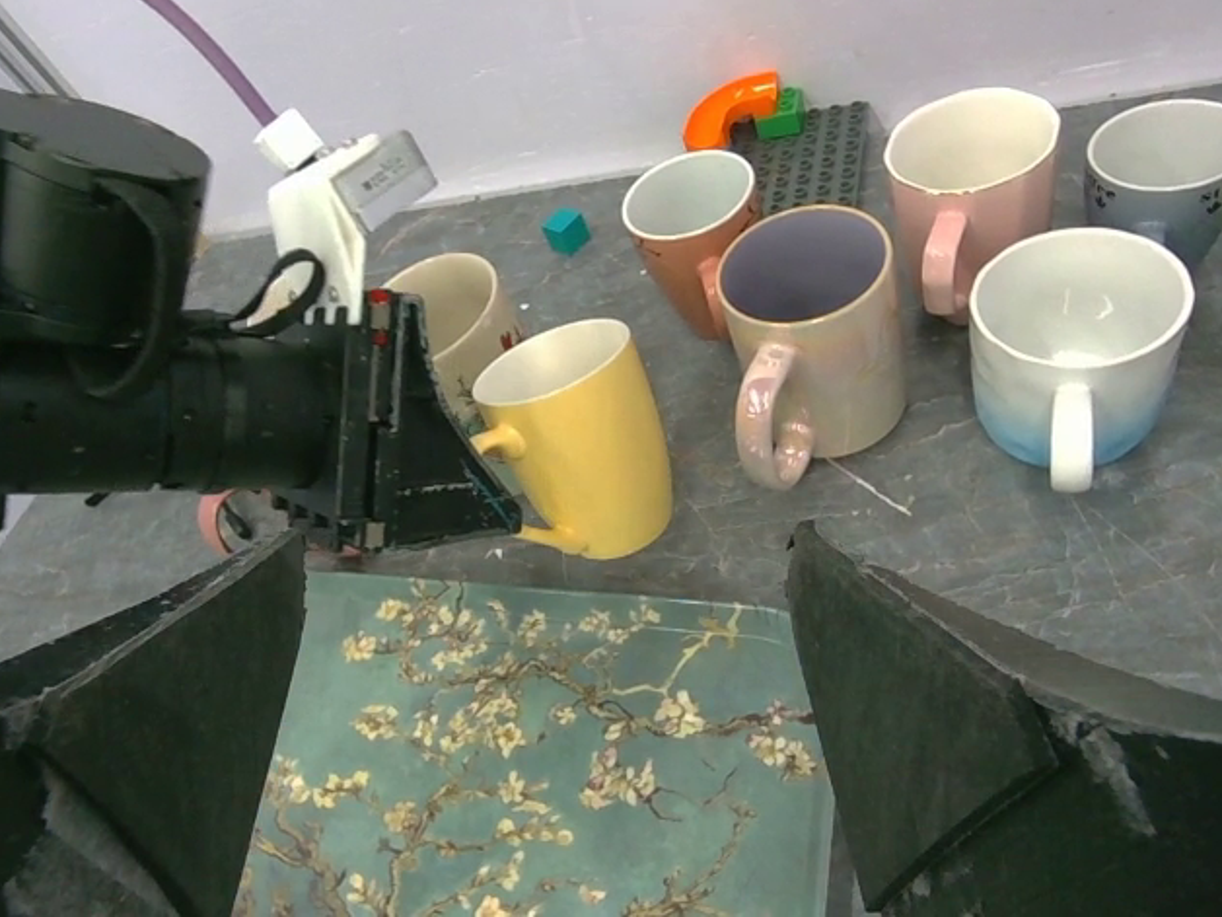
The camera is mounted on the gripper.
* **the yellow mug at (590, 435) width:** 7.4 cm
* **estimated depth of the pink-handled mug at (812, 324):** 39.2 cm
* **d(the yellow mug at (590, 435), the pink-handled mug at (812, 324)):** 11.8 cm
